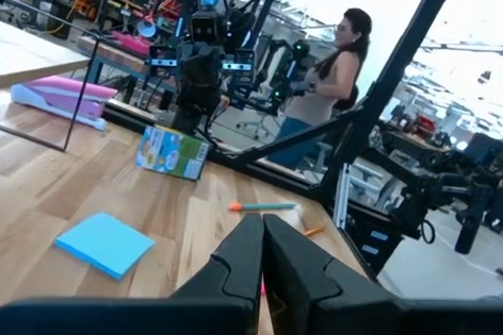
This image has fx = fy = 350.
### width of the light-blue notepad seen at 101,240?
Around 7.7 centimetres

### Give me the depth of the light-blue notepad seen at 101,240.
Around 37.3 centimetres

